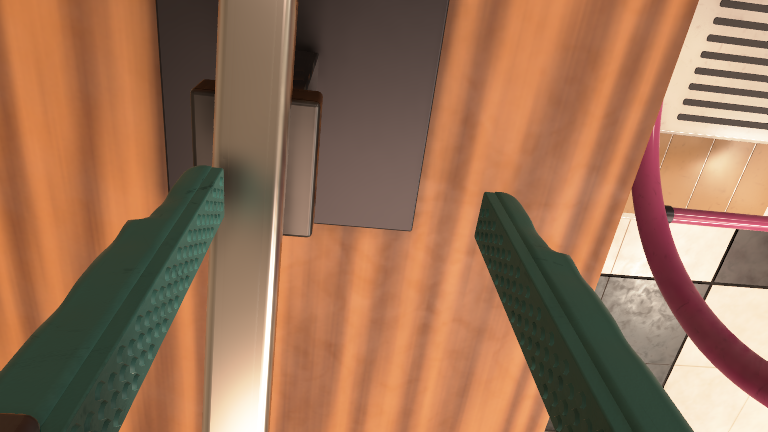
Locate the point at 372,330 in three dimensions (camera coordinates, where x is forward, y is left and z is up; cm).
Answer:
(48.8, 1.1, -10.6)

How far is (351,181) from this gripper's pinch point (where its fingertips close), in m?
0.234

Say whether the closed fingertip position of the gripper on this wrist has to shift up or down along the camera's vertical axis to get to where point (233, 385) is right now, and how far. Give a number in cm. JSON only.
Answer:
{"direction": "down", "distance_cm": 6.6}

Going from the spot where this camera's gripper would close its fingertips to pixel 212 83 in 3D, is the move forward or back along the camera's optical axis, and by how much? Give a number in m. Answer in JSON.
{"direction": "forward", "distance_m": 0.021}

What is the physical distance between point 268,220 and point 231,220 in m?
0.013

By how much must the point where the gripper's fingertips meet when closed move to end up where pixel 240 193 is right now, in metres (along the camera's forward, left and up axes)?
(0.011, 0.039, 0.004)

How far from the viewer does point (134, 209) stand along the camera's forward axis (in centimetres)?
42.1

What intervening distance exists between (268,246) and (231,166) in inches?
1.19

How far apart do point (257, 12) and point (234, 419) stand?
0.144m

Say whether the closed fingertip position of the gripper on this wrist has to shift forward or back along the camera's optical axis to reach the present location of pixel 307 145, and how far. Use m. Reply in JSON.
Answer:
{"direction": "forward", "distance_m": 0.022}

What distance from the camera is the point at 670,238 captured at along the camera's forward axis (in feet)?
2.844

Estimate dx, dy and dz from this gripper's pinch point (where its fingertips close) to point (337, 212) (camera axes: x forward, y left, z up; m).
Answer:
(0.244, 0.027, -0.001)

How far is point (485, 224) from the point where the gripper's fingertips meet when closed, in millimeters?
42

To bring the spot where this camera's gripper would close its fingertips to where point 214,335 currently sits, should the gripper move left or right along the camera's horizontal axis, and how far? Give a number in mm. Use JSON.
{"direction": "left", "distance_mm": 51}

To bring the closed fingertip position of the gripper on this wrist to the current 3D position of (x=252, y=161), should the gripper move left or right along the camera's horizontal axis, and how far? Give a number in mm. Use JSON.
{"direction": "left", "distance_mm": 35}

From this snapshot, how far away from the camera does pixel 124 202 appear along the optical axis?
41.8cm

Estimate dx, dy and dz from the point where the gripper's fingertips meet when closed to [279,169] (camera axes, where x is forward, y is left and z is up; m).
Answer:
(0.011, 0.026, 0.012)

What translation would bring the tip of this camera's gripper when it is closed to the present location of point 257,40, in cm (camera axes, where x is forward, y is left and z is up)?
(0.1, 3.1, 5.3)

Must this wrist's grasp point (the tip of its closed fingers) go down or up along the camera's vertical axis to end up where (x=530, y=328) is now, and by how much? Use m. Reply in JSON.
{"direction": "down", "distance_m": 0.030}

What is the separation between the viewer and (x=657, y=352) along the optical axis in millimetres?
1576
